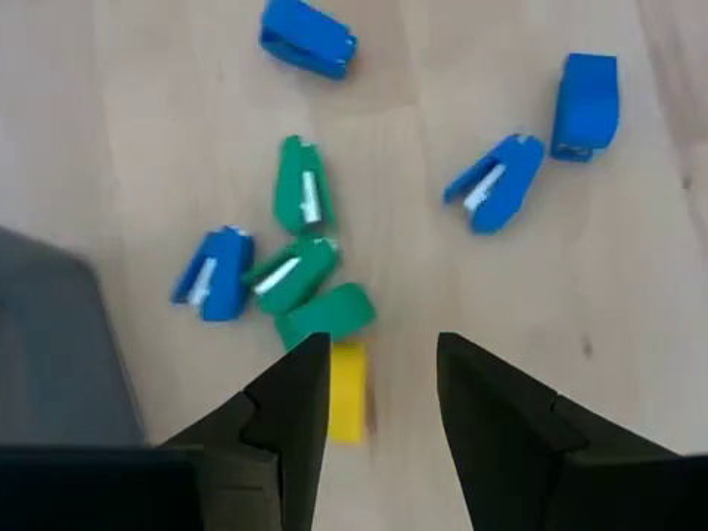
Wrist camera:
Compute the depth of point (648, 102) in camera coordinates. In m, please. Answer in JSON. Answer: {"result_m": 0.198}
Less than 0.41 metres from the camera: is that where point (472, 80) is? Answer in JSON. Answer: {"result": true}
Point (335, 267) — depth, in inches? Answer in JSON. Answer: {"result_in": 8.0}
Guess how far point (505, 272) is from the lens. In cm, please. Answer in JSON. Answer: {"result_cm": 19.8}
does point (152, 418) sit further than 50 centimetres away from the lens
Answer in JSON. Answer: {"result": false}
